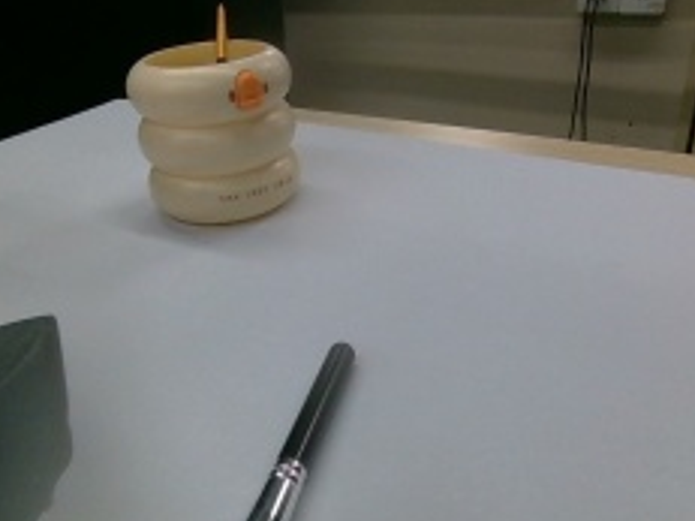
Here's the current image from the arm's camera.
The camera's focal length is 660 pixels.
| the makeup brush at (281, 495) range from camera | 21.1 centimetres. |
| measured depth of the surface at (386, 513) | 21.1 centimetres. |
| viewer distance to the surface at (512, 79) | 156.4 centimetres. |
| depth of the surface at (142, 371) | 28.7 centimetres. |
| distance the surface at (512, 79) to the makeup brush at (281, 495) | 149.9 centimetres. |
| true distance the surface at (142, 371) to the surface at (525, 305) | 18.0 centimetres. |
